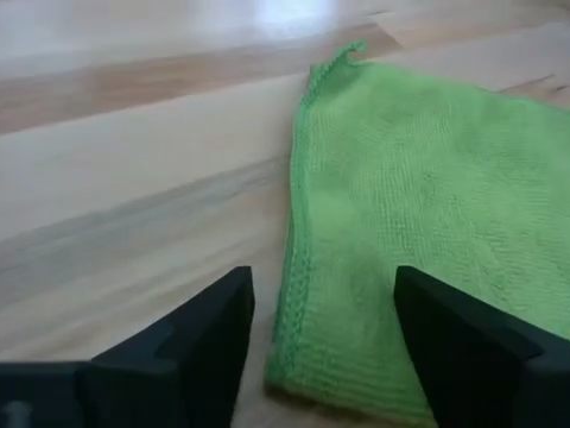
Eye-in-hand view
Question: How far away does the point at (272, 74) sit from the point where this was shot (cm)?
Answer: 15.1 cm

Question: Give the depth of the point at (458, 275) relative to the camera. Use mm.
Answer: 110 mm

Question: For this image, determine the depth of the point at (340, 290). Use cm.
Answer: 10.1 cm

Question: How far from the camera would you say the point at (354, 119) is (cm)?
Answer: 13.7 cm

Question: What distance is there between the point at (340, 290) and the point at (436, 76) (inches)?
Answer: 4.4 in

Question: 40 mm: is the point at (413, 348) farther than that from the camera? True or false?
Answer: true

